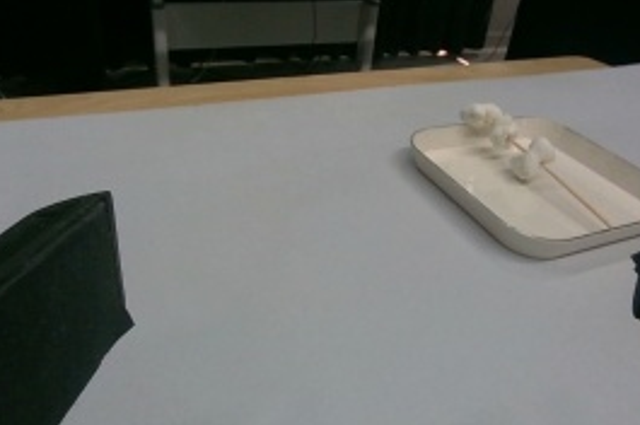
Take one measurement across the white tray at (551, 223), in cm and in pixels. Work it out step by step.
Actual span ≈ 15.7 cm
Opposite edges: (434, 128), (627, 238)
Apparent span = sqrt((627 - 434)^2 + (238 - 128)^2) = 222 px
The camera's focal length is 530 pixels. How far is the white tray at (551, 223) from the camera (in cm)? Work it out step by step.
Depth = focal length * actual span / apparent span = 530 * 15.7 / 222 = 37.5 cm
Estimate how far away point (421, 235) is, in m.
0.322
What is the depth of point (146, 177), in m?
0.350
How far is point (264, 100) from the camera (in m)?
0.478
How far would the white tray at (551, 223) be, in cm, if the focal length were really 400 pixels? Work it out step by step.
Depth = focal length * actual span / apparent span = 400 * 15.7 / 222 = 28.3 cm
